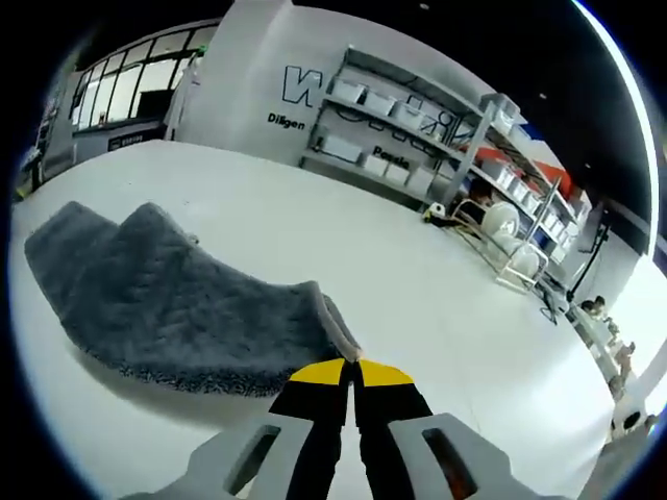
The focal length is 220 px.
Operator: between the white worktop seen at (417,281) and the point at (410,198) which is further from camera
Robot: point at (410,198)
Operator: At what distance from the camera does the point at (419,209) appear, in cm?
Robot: 263.5
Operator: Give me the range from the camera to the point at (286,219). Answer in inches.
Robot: 16.7
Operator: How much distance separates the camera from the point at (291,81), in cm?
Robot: 180.7
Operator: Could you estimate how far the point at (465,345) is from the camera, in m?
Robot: 0.295
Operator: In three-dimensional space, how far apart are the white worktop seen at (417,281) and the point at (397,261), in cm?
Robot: 6.3
